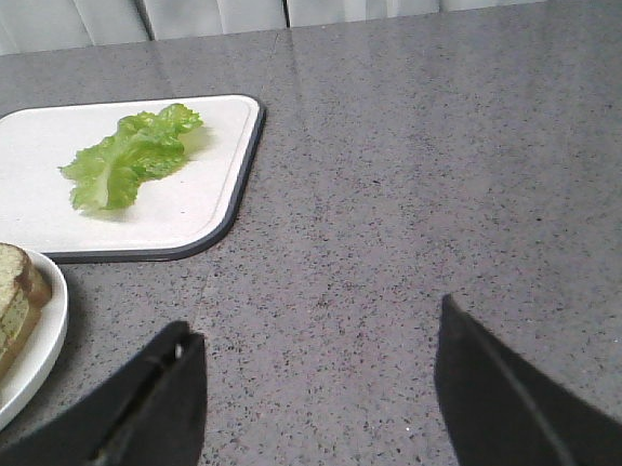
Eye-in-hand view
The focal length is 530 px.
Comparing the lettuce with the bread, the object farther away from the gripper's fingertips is the lettuce.
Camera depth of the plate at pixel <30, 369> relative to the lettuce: closer.
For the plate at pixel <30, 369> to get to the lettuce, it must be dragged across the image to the right.
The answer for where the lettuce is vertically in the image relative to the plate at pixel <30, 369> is up.
